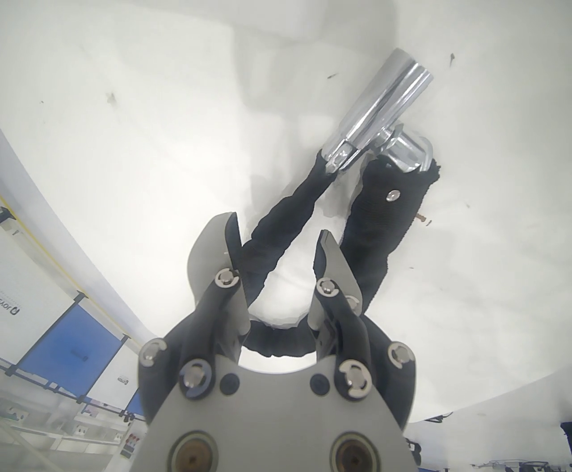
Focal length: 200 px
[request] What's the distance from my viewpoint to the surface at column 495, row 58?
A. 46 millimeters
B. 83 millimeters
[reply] B.
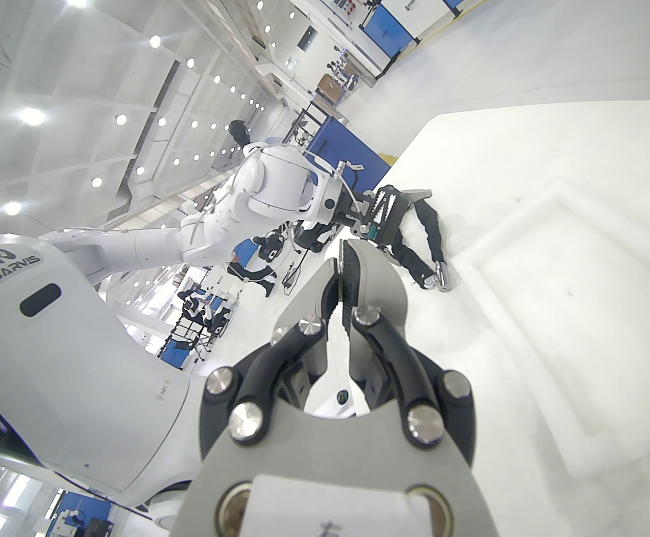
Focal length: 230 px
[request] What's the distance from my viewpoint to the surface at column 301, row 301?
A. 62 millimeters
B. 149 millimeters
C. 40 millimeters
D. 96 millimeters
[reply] D.
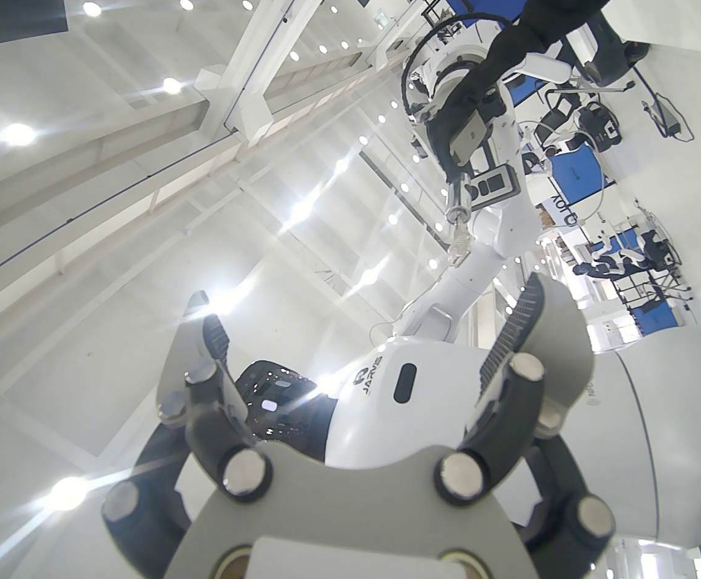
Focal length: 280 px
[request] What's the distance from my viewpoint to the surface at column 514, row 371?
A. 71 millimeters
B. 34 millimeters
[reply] A.
